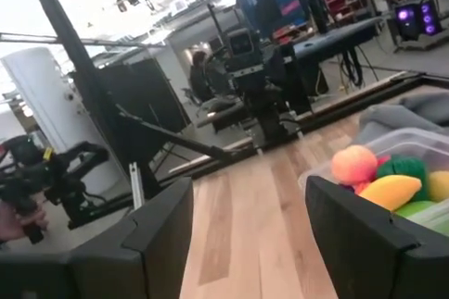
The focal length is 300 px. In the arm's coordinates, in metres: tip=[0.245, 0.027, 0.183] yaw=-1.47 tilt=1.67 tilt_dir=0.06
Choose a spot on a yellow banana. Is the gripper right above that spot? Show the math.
Yellow banana: at (392, 193)
Going straight down, the gripper lands: below the image
Gap right in the image ≈ 0.114 m
Gap up in the image ≈ 0.169 m
Image right, in the arm's axes = (cos(yaw), sin(yaw)) = (cos(-1.47), sin(-1.47)) = (0.101, -0.995)
Image up, in the arm's axes = (-sin(yaw), cos(yaw)) = (0.995, 0.101)
Move = gap right * image right + gap up * image up = 0.114 * (0.101, -0.995) + 0.169 * (0.995, 0.101) = (0.180, -0.096) m
Goal = tip + move = (0.245, 0.027) + (0.180, -0.096) = (0.425, -0.069) m
Distance to move = sqrt(0.180^2 + (-0.096)^2) = 0.204 m
Lined up (within 0.02 m)? 0.204 >= 0.02, so no
